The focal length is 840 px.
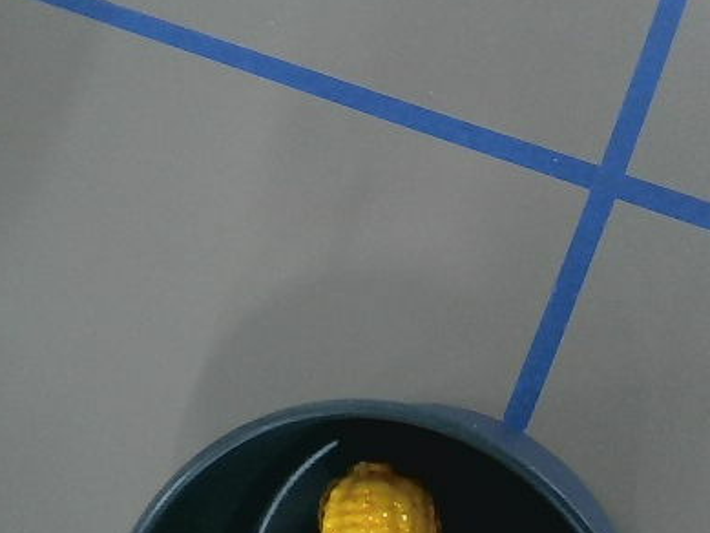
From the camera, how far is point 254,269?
0.363m

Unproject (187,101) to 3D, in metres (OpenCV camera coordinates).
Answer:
(-0.075, -0.074, 0.381)

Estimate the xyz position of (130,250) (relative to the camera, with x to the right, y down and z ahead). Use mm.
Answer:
(-99, -7, 382)

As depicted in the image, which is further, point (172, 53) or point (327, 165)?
point (172, 53)

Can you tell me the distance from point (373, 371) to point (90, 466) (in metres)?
0.134

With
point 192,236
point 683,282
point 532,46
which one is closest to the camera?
point 683,282

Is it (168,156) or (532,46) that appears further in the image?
(168,156)

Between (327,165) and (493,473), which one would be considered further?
(327,165)

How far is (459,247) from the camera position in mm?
335

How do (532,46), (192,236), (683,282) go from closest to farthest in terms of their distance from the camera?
(683,282), (532,46), (192,236)

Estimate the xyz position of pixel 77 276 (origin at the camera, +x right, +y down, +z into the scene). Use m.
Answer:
(-0.124, 0.004, 0.389)

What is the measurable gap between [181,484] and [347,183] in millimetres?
141

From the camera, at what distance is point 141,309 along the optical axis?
37.8cm

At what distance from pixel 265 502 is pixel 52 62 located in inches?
8.98

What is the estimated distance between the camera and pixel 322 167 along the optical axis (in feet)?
1.173

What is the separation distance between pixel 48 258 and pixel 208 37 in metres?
0.124

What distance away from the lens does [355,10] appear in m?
0.360

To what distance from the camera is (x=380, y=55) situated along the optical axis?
354 mm

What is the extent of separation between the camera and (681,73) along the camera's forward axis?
0.314m

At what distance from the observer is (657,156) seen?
1.029 feet

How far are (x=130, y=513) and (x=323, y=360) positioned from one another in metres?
0.108

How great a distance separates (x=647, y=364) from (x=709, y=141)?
0.287 ft

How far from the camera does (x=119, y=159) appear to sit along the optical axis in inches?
15.29
